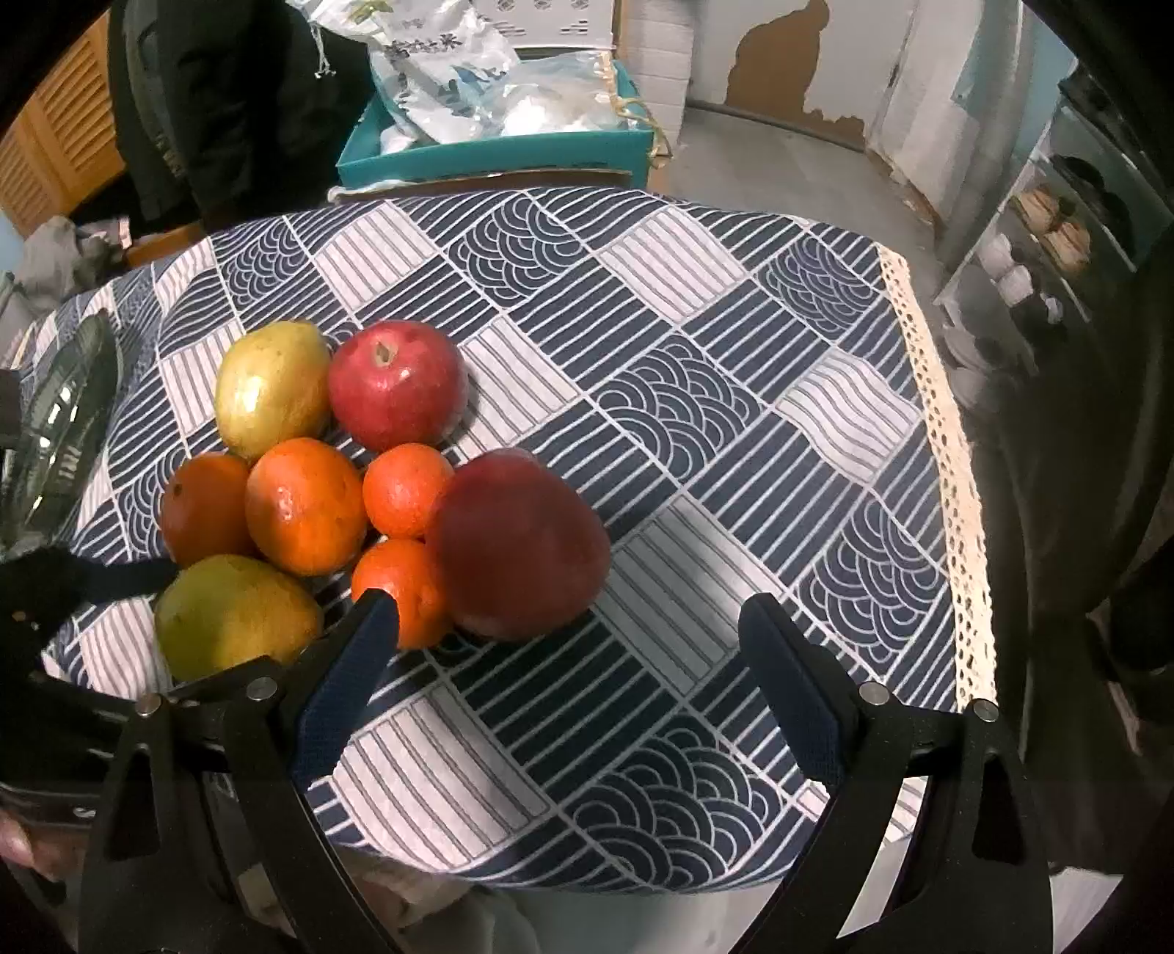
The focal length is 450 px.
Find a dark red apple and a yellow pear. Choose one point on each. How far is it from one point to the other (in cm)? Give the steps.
Dark red apple: pixel (519, 551), depth ≈ 14.6 cm
Yellow pear: pixel (271, 382), depth ≈ 18.2 cm
Difference across the image ≈ 14.5 cm
Depth difference = 18.2 − 14.6 = 3.6 cm
Total distance = √(difference across the image² + depth difference²) = √(14.5² + 3.6²) = 14.9 cm
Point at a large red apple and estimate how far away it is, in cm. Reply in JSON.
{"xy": [397, 382], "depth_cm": 18.7}
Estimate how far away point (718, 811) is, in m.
0.14
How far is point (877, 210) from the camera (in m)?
0.94
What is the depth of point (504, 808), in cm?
14.5
